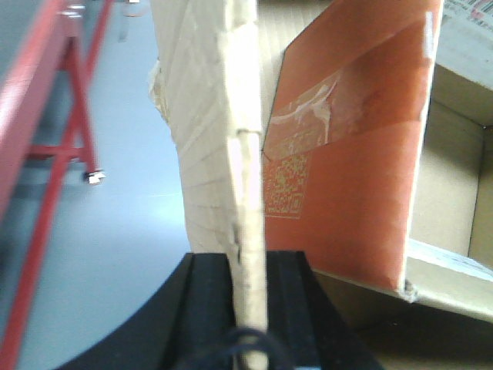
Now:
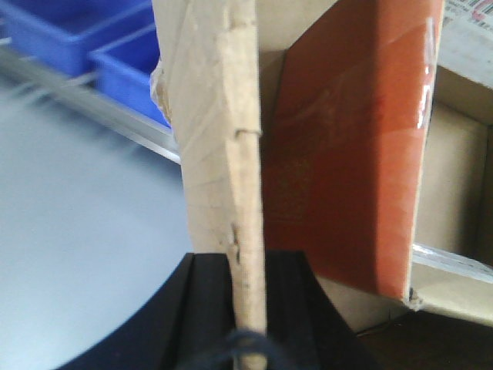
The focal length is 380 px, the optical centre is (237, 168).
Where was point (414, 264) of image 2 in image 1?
[408, 257]
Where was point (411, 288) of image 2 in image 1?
[406, 280]
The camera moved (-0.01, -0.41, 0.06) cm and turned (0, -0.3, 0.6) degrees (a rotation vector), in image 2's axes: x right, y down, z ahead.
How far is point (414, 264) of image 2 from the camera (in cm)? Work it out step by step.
In image 1: (408, 257)
Lens distortion: small
With the camera's turn undone = (408, 257) rotated by (0, 0.3, -0.6) degrees = (411, 255)
Parallax in y = 255 - 264 = -9 px, too small to triangulate
Depth by eye ≈ 17.4 cm
